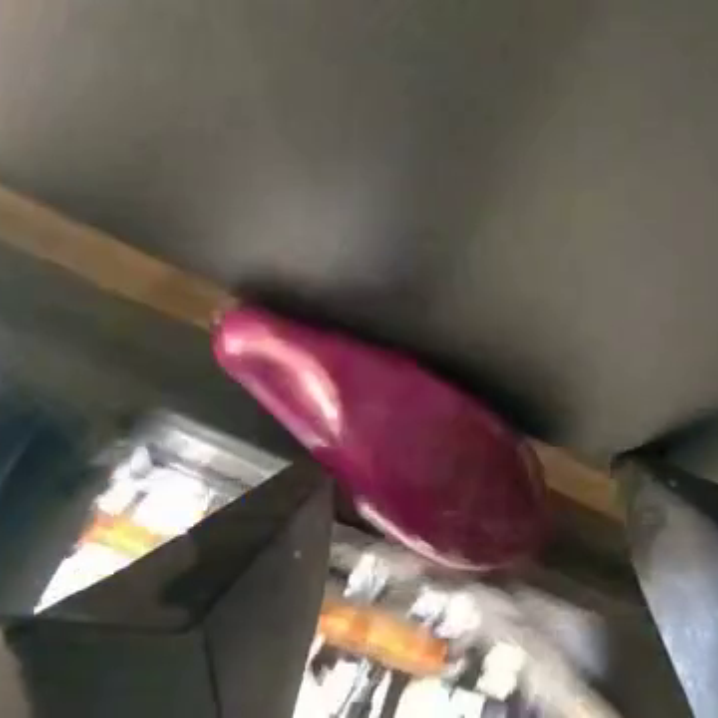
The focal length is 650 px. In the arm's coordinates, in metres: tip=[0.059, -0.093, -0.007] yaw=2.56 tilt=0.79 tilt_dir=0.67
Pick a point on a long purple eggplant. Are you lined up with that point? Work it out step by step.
Long purple eggplant: pixel (437, 469)
Going straight down, the gripper lands at: (482, 477)
Gap right in the picture ≈ -0.006 m
Gap up in the picture ≈ 0.013 m
Picture right, in the arm's axes = (cos(yaw), sin(yaw)) = (cos(2.56), sin(2.56)) = (-0.836, 0.549)
Picture up, in the arm's axes = (-sin(yaw), cos(yaw)) = (-0.549, -0.836)
Move = gap right * picture right + gap up * picture up = -0.006 * (-0.836, 0.549) + 0.013 * (-0.549, -0.836) = (-0.002, -0.014) m
Target = tip + move = (0.059, -0.093) + (-0.002, -0.014) = (0.057, -0.107) m
Distance to move = sqrt((-0.002)^2 + (-0.014)^2) = 0.014 m
Lined up (within 0.02 m)? 0.014 < 0.02, so yes
